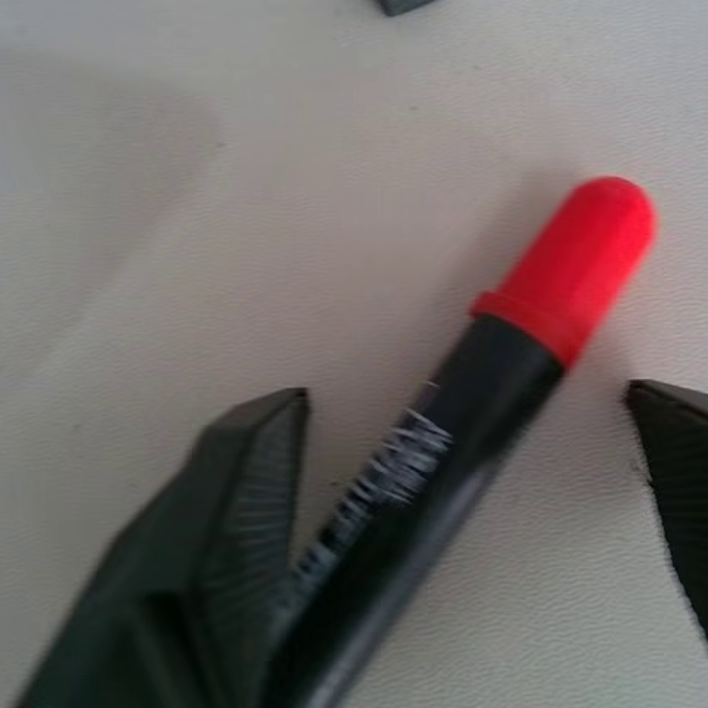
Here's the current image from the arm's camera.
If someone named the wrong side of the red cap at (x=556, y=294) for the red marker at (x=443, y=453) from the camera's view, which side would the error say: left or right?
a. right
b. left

a

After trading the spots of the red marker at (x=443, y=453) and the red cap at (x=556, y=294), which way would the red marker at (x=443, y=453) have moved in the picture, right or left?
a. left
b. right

b

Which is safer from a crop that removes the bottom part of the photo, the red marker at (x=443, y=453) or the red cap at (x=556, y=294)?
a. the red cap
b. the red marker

a

